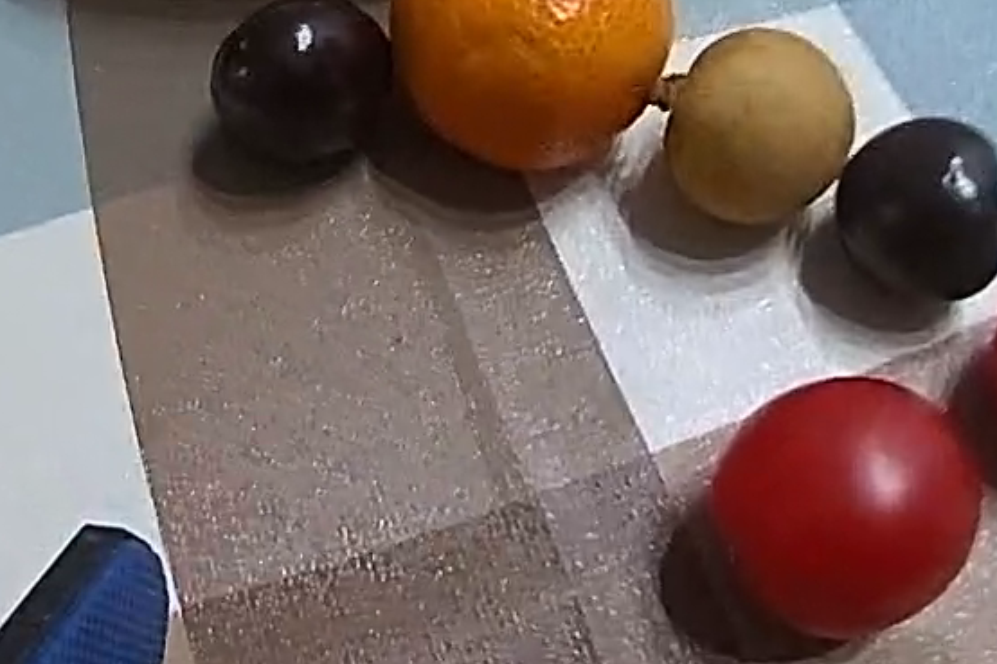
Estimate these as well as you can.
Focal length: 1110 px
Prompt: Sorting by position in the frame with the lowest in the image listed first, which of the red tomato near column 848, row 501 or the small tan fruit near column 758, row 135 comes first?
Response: the red tomato

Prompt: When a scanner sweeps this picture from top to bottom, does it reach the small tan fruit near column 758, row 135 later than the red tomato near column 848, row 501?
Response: no

